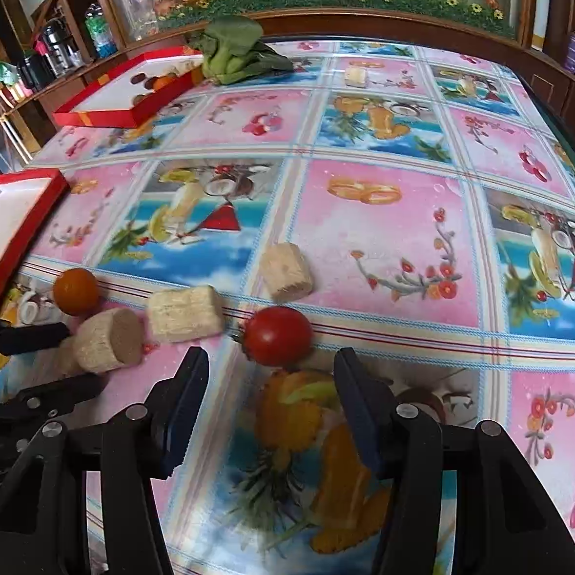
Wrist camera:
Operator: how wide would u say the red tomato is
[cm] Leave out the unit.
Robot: 3.5
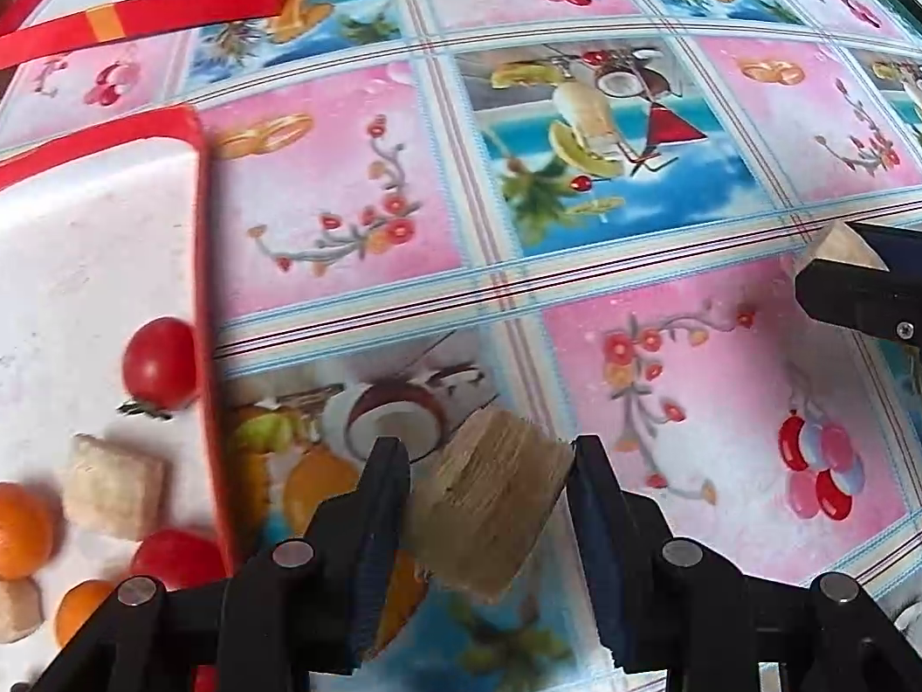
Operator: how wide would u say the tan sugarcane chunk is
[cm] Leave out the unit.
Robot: 2.5
